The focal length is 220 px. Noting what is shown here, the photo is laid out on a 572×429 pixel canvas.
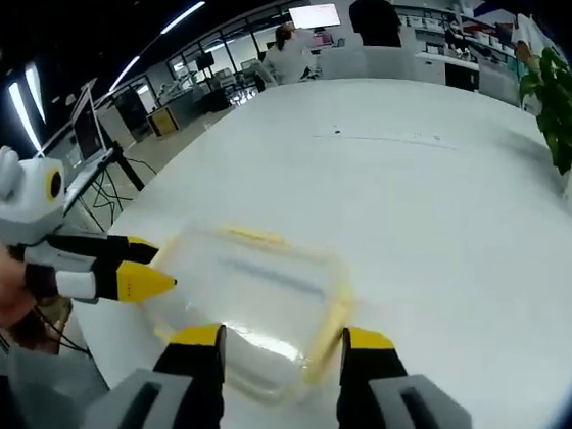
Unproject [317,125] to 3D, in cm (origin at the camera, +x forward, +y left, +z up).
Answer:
(47.6, -7.4, 21.2)

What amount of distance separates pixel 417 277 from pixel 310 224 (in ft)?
0.465

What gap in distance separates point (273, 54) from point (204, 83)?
10.282 feet

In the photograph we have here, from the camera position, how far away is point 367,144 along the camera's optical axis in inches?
14.30

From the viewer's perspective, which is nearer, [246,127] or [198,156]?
[198,156]

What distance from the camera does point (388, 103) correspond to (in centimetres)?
49.7

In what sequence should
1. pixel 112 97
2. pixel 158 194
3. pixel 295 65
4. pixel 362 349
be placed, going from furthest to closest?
1. pixel 112 97
2. pixel 295 65
3. pixel 158 194
4. pixel 362 349

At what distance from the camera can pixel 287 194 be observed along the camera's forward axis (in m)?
0.318

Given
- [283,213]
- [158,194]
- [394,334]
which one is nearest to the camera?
[394,334]

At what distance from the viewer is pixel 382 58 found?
0.683 meters

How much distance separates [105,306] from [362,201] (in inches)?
17.65

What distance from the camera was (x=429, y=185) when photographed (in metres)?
0.255

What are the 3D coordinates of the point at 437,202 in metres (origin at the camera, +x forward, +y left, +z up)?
(0.231, -0.199, 0.018)

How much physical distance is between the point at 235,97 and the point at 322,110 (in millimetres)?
4340

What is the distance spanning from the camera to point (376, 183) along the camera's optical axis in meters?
0.285

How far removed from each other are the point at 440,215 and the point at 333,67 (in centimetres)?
90.6

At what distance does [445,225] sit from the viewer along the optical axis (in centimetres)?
20.6

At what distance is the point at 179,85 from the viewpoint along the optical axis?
3731mm

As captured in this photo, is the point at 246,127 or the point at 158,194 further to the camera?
the point at 246,127

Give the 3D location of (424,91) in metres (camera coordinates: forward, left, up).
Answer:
(0.547, -0.485, 0.436)

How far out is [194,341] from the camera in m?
0.079

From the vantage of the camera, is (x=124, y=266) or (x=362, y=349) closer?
(x=362, y=349)

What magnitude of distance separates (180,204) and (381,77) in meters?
0.929
